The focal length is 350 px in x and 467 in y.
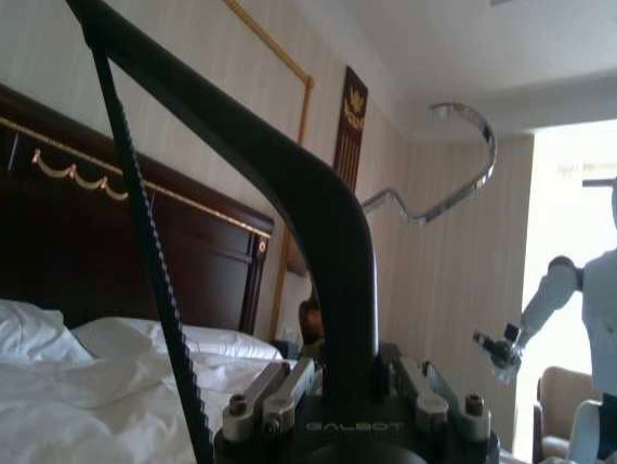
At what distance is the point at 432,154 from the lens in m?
3.557

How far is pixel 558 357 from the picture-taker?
300.2 centimetres

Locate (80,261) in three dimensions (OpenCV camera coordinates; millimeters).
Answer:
(-896, 89, 1422)

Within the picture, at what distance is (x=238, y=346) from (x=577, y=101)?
9.776 ft

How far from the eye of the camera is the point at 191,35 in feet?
5.876

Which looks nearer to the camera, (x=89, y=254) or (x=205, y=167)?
(x=89, y=254)

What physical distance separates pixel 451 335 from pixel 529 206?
105.1cm

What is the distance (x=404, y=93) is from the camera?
3327 millimetres

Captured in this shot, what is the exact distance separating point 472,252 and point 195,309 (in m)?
2.420

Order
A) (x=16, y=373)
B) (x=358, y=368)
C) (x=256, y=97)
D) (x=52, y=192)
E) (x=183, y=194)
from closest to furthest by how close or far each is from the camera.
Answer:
(x=358, y=368) < (x=16, y=373) < (x=52, y=192) < (x=183, y=194) < (x=256, y=97)

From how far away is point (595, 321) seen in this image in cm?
120.2

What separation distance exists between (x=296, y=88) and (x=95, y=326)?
5.206 ft

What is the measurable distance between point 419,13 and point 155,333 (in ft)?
7.614

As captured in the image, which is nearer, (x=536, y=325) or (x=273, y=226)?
(x=536, y=325)

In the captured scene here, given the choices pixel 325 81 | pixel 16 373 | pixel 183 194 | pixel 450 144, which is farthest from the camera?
pixel 450 144

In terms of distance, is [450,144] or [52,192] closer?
[52,192]

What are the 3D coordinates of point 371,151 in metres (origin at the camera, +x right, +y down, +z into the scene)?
(0.573, -0.542, 3.147)

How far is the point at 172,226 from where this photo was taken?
1.712 meters

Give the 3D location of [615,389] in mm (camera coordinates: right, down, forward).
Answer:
(1046, 403, 1134)

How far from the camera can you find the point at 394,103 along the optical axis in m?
3.319

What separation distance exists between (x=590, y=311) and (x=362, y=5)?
2048 millimetres

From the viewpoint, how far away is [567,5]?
217.5 centimetres

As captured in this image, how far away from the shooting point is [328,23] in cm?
252.5
